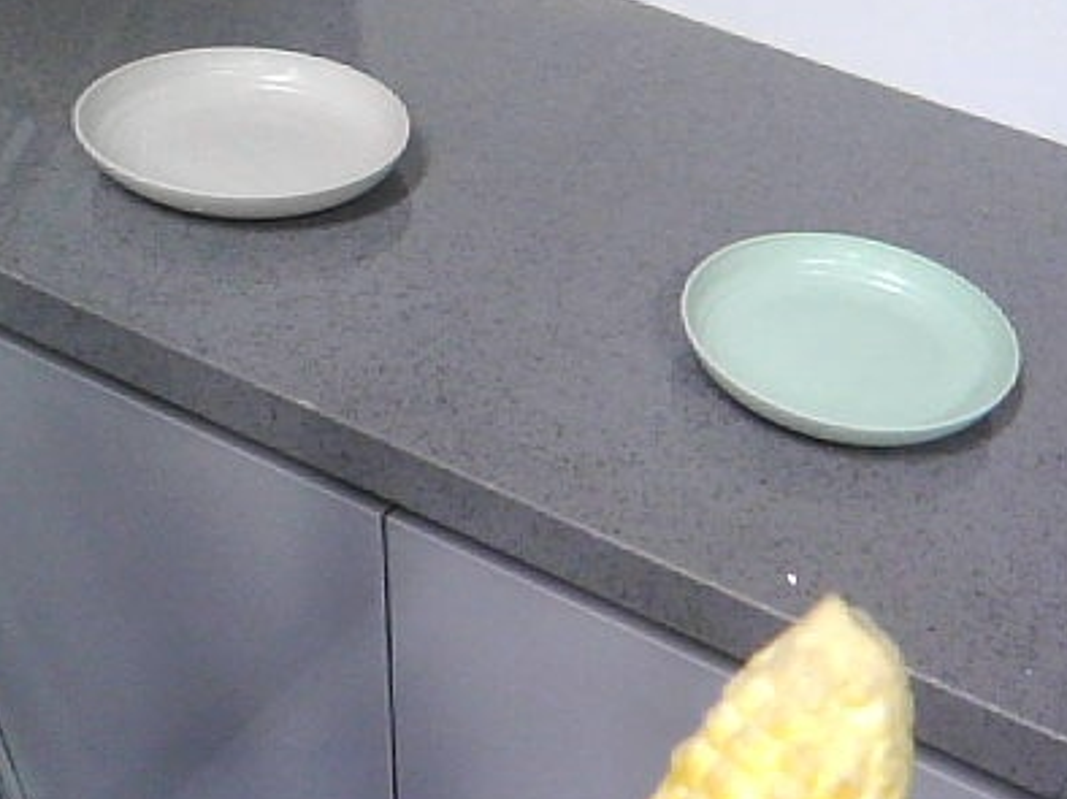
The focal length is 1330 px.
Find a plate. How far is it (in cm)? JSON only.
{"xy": [843, 337], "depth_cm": 79.9}
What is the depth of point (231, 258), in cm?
77.6
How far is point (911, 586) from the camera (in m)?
0.664
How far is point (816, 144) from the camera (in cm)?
99.0
